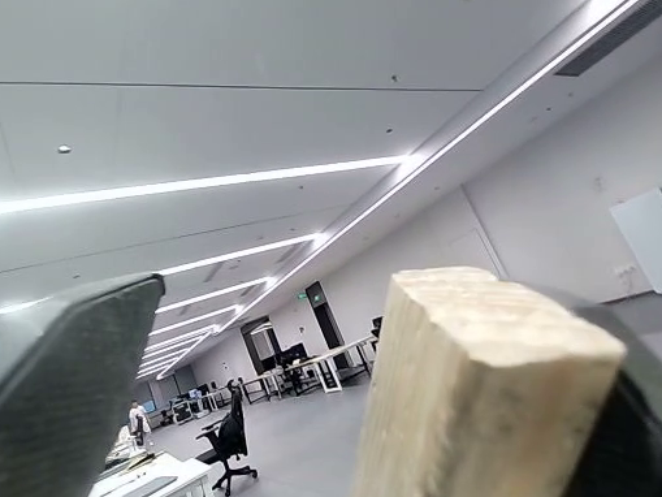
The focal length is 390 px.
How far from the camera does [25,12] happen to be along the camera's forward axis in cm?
161.0

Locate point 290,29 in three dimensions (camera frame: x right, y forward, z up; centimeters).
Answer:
(-22.4, 222.0, 121.1)

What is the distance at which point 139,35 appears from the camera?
190.9cm

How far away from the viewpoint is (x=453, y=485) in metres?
0.061

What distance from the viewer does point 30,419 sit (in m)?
0.057

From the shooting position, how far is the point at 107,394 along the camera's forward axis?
0.244 feet

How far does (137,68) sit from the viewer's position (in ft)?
6.787

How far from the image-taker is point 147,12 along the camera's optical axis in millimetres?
1824

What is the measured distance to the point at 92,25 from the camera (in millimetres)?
1777

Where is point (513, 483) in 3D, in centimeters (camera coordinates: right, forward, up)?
(2.8, 6.0, -3.6)

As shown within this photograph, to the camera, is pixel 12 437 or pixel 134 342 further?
pixel 134 342

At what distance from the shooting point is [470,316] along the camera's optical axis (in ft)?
0.209

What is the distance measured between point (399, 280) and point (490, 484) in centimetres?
3.7

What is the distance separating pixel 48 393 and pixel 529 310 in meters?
0.079

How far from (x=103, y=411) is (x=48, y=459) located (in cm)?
1.3

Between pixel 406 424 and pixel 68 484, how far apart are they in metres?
0.059

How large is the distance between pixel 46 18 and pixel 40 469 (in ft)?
7.312

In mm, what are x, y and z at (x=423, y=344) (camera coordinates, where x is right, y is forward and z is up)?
(15, 64, -16)

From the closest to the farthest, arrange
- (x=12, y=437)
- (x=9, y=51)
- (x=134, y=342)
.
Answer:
(x=12, y=437) < (x=134, y=342) < (x=9, y=51)

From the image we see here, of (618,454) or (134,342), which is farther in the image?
(134,342)

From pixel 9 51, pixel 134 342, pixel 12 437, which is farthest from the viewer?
pixel 9 51
